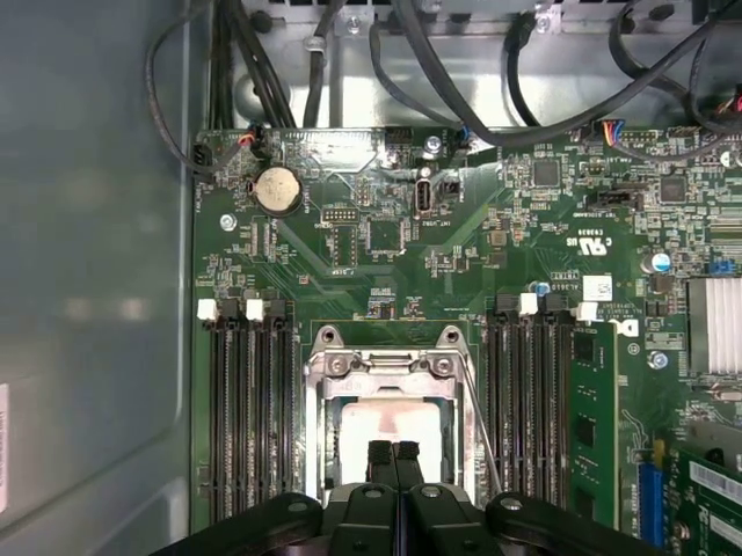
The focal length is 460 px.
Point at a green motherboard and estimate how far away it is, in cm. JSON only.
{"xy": [560, 249], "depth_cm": 20.9}
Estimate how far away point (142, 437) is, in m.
0.170
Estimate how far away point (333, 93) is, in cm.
22.9
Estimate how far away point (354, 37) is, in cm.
22.8
